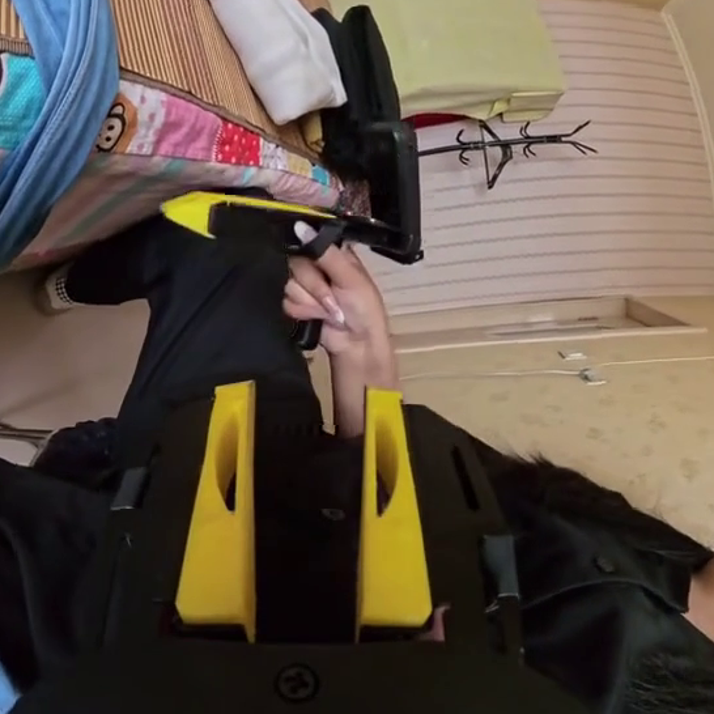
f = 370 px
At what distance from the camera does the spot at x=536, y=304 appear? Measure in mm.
2938
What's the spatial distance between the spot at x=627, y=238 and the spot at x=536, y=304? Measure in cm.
97.5
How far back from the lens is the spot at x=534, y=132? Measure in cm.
243.8
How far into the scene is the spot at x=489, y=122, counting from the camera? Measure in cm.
244.7
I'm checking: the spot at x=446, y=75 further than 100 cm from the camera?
Yes.
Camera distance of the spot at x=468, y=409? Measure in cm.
144.2
